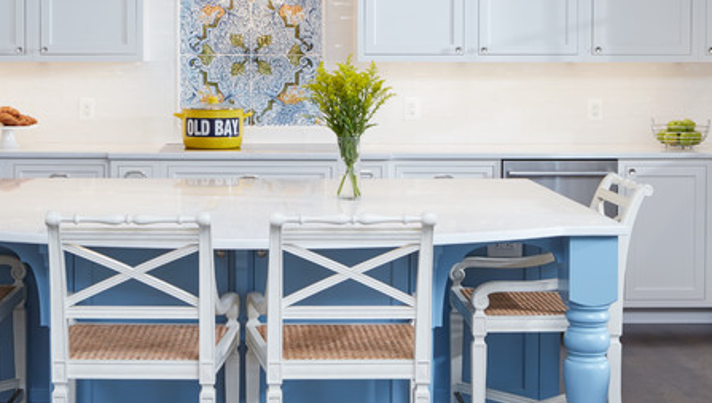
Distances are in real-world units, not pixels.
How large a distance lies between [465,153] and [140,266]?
3.22 meters

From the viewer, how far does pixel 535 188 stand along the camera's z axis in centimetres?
469

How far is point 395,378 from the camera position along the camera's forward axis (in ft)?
11.6

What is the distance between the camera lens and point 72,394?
3677mm

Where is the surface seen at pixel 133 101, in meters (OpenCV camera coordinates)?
(-1.20, -0.54, 6.77)

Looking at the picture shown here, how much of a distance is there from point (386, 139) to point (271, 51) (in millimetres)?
772

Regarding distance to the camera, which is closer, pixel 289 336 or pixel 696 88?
pixel 289 336

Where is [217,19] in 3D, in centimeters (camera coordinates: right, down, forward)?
(-74, -97, 675)

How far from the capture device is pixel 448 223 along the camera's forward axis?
3.76m

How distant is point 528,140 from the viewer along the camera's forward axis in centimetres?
698

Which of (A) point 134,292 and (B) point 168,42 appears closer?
(A) point 134,292

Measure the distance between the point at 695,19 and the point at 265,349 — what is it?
3.96m

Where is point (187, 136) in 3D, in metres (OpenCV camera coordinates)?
(-0.83, -0.32, 6.20)

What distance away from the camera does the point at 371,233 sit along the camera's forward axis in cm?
324

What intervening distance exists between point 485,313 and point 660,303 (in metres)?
2.76

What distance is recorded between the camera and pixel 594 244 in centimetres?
379

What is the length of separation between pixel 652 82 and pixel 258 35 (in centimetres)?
212

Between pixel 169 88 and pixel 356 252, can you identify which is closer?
pixel 356 252

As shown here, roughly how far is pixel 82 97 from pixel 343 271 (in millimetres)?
3827

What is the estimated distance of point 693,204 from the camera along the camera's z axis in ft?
21.1

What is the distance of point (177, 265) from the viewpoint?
3947 millimetres
